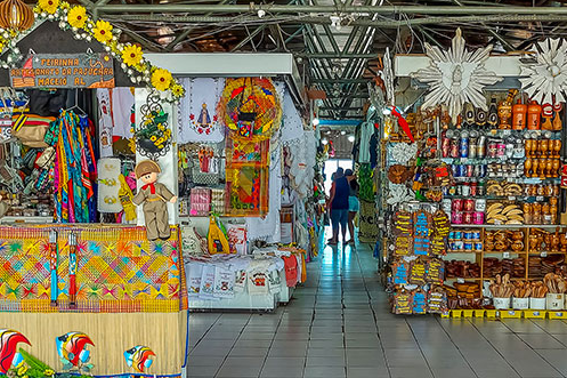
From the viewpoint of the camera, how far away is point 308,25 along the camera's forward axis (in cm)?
1090

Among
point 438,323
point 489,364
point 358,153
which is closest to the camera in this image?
point 489,364

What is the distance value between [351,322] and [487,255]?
83.5 inches

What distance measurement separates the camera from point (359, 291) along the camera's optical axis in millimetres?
9565

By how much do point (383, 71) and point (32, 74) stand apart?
488 cm

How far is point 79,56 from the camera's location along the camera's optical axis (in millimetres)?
4511

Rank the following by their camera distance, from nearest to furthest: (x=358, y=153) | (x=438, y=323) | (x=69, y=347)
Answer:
(x=69, y=347) → (x=438, y=323) → (x=358, y=153)

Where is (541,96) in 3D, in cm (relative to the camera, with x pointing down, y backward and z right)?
(-108, -719, 302)

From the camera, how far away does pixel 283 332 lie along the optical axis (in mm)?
7014

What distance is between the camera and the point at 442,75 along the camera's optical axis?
23.4ft

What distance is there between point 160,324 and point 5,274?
1163 mm

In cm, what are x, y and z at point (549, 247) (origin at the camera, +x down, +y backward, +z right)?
(74, -778, 339)

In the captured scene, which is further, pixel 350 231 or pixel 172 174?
pixel 350 231

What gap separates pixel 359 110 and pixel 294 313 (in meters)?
15.1

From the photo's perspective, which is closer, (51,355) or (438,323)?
(51,355)

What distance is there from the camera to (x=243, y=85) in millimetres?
7737

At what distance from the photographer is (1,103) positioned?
4.89m

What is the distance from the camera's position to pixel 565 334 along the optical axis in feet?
22.1

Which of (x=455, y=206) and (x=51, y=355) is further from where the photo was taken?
(x=455, y=206)

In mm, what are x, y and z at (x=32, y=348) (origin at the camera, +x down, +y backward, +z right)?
(1126, -4527, -1758)

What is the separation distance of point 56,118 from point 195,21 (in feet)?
9.05

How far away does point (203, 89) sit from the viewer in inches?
306

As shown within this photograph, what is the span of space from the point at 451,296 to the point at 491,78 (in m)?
2.76
